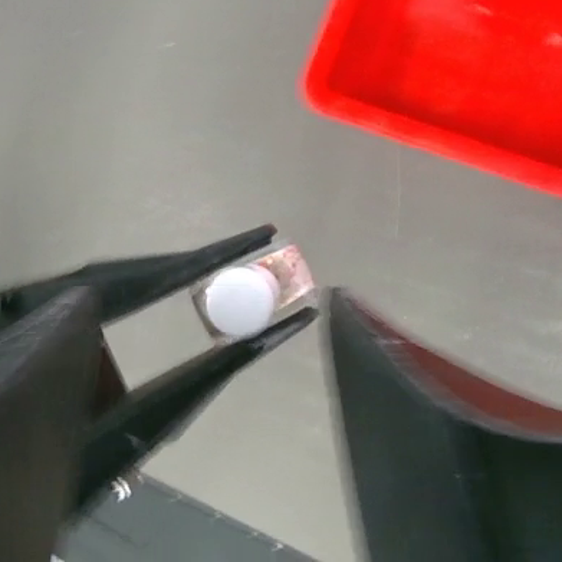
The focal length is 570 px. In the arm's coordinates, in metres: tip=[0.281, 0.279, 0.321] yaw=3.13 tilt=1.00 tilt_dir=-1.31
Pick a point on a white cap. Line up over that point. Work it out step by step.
White cap: at (243, 295)
Spot straight below the gripper: (227, 295)
Gap right in the picture ≈ 0.005 m
Gap up in the picture ≈ 0.001 m
Picture right, in the arm's axes = (cos(yaw), sin(yaw)) = (cos(3.13), sin(3.13)) = (-1.000, 0.012)
Picture up, in the arm's axes = (-sin(yaw), cos(yaw)) = (-0.012, -1.000)
Move = gap right * picture right + gap up * picture up = 0.005 * (-1.000, 0.012) + 0.001 * (-0.012, -1.000) = (-0.005, -0.001) m
Goal = tip + move = (0.281, 0.279) + (-0.005, -0.001) = (0.276, 0.278) m
Length of the move = sqrt((-0.005)^2 + (-0.001)^2) = 0.005 m
Lined up before the move (within 0.02 m)? 0.005 < 0.02, so yes
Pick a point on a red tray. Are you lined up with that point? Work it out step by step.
Red tray: at (515, 72)
Spot straight below the gripper: (227, 295)
Gap right in the picture ≈ 0.105 m
Gap up in the picture ≈ 0.145 m
Picture right, in the arm's axes = (cos(yaw), sin(yaw)) = (cos(3.13), sin(3.13)) = (-1.000, 0.012)
Picture up, in the arm's axes = (-sin(yaw), cos(yaw)) = (-0.012, -1.000)
Move = gap right * picture right + gap up * picture up = 0.105 * (-1.000, 0.012) + 0.145 * (-0.012, -1.000) = (-0.107, -0.144) m
Goal = tip + move = (0.281, 0.279) + (-0.107, -0.144) = (0.174, 0.135) m
Length of the move = sqrt((-0.107)^2 + (-0.144)^2) = 0.179 m
Lined up (within 0.02 m)? 0.179 >= 0.02, so no
